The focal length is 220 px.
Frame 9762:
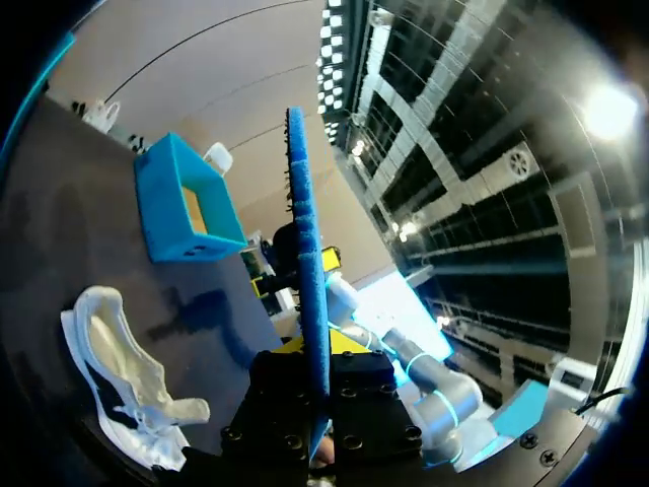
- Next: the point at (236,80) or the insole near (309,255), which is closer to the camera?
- The insole near (309,255)
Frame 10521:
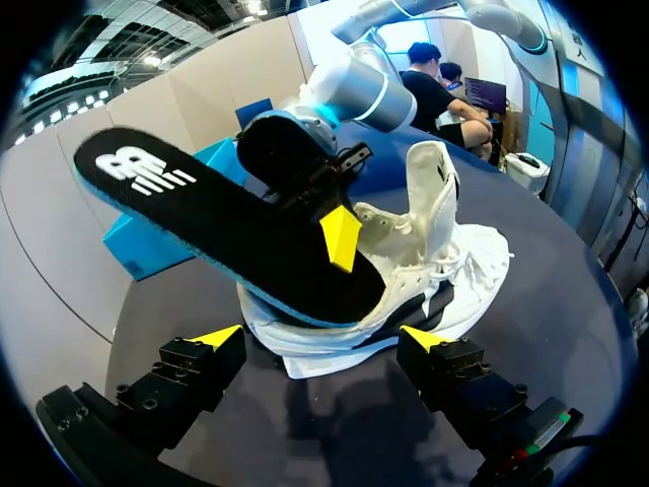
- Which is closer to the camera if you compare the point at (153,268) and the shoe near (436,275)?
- The shoe near (436,275)
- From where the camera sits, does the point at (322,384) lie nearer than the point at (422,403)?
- No
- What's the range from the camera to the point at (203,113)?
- Roughly 1.82 m
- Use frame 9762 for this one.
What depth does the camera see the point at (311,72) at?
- Roughly 1.53 m
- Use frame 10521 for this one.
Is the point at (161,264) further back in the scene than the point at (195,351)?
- Yes
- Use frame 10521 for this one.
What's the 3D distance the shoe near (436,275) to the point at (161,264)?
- Roughly 0.48 m
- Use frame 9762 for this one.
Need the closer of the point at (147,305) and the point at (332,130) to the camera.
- The point at (147,305)
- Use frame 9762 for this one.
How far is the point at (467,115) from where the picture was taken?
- Roughly 2.98 m
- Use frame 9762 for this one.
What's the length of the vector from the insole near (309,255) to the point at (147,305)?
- Roughly 0.42 m
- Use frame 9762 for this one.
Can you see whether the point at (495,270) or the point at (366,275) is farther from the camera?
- The point at (495,270)
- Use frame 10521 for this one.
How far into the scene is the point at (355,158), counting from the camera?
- Roughly 0.18 m
